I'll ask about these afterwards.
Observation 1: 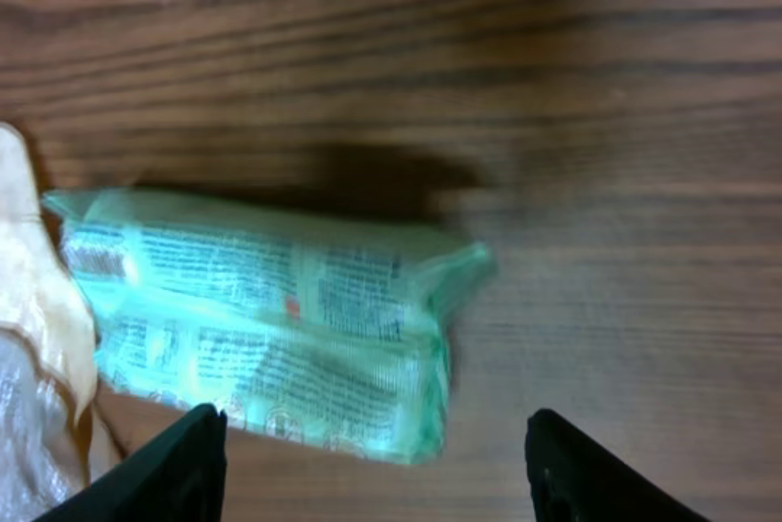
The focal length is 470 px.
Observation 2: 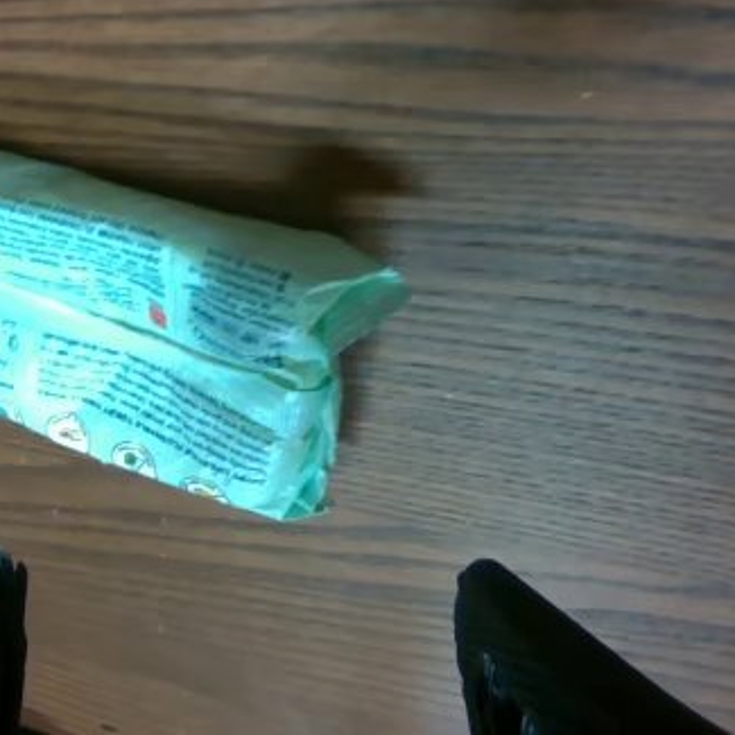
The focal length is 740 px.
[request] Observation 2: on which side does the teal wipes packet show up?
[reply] Left.
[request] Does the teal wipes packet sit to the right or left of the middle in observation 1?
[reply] Left.
